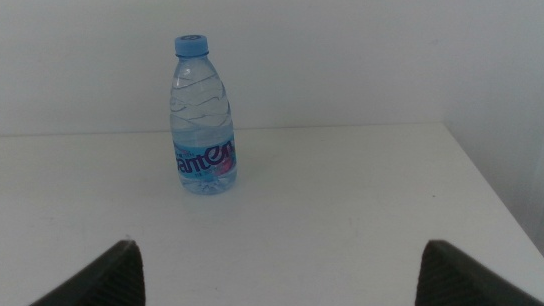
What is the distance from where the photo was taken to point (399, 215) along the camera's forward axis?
45.3cm

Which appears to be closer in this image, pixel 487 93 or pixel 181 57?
pixel 181 57

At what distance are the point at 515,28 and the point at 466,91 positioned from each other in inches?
3.79

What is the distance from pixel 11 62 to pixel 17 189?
212 millimetres

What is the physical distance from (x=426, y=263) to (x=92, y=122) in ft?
2.099

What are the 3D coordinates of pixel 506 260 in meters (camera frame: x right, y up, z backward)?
(0.196, -0.090, -0.388)

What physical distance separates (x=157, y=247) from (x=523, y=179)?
0.563 m

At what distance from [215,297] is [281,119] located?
1.152 ft

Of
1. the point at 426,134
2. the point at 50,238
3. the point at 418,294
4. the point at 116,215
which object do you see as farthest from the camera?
the point at 426,134

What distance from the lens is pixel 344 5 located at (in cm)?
58.1

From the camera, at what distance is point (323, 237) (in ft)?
1.388

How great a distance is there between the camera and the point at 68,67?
2.067ft

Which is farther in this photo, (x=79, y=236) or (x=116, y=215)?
(x=116, y=215)

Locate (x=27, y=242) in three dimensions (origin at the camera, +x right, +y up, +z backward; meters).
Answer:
(-0.233, -0.085, -0.427)

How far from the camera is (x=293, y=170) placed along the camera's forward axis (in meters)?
0.542

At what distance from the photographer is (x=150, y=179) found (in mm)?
533

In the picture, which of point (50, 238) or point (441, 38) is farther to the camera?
point (441, 38)

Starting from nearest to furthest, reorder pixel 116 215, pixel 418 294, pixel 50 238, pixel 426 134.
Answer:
pixel 418 294
pixel 50 238
pixel 116 215
pixel 426 134

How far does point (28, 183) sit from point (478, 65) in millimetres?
591

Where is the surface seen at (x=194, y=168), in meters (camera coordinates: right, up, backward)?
(-0.082, -0.016, -0.474)

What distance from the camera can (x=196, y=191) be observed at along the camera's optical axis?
49.2 cm

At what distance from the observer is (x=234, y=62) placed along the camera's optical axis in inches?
24.47

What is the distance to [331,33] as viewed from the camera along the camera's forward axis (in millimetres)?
599
